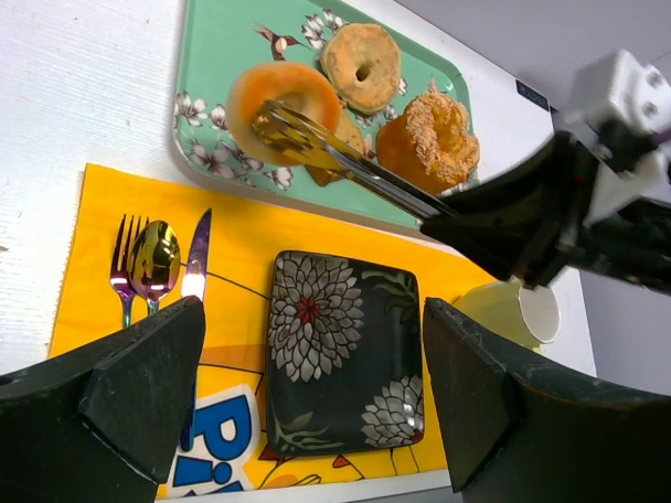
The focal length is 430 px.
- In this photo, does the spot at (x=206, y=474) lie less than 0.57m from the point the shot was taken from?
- yep
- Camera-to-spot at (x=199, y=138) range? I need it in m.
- 0.429m
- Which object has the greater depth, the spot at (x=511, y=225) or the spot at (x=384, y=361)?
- the spot at (x=384, y=361)
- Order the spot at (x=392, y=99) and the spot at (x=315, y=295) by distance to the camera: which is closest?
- the spot at (x=315, y=295)
